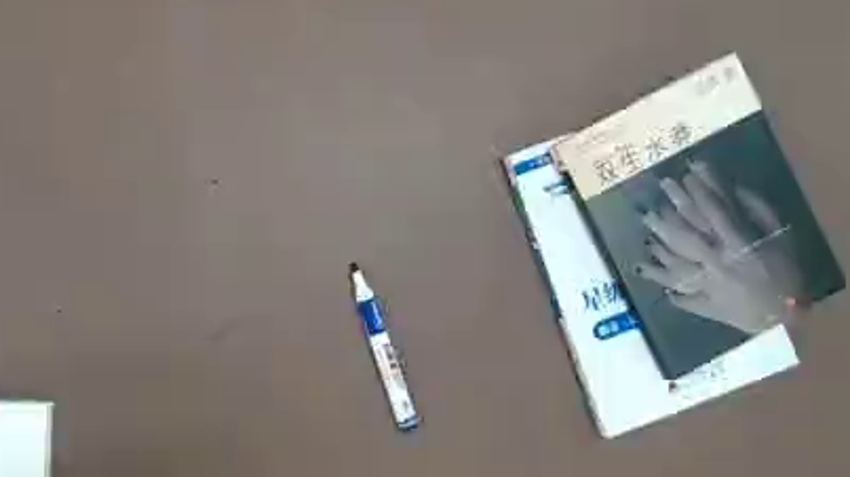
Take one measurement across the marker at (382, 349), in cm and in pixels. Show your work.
Physical span ≈ 13.6 cm
Edge pixels: (352, 265), (411, 430)
Span in the image = √((411 - 352)² + (430 - 265)²) = 175 px
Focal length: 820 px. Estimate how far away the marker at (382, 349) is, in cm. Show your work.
Depth = focal length · physical span / span in the image = 820 · 13.6 / 175 = 63.7 cm
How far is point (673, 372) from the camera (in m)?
0.637
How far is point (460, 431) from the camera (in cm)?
64.7
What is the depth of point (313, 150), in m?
0.650
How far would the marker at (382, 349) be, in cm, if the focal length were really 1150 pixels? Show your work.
Depth = focal length · physical span / span in the image = 1150 · 13.6 / 175 = 89.4 cm
